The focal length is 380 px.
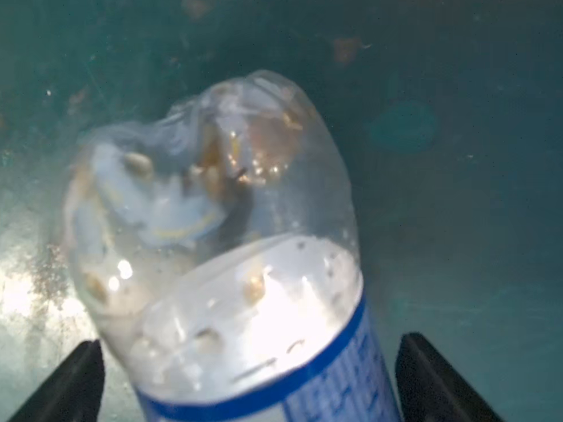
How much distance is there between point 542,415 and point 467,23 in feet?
0.399

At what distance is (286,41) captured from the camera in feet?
0.357

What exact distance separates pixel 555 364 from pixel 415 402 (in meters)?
0.076

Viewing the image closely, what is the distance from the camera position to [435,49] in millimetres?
113

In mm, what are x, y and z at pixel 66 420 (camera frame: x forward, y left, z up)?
(83, 45, -40)

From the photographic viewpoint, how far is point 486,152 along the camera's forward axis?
0.123 metres

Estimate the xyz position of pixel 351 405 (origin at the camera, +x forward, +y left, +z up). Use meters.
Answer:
(0.076, -0.012, -0.031)

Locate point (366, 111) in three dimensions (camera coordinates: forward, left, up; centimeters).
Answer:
(11.7, -2.5, 2.9)

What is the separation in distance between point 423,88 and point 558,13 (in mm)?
41

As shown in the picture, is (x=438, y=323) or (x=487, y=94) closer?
(x=487, y=94)

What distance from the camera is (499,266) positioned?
133mm

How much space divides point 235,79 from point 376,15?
0.147ft

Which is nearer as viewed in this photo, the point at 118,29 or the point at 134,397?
the point at 118,29

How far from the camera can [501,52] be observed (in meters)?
0.114

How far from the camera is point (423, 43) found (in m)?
0.112

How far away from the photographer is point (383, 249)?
5.10 inches

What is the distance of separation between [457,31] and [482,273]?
2.77 inches

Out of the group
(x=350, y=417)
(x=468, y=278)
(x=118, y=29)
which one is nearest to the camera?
(x=350, y=417)

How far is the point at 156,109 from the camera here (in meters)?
0.112

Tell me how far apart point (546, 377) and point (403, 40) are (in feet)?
0.368

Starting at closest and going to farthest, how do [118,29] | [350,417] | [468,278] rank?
[350,417] < [118,29] < [468,278]

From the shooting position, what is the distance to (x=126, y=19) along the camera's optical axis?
104 millimetres

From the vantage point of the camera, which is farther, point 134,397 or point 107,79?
point 134,397
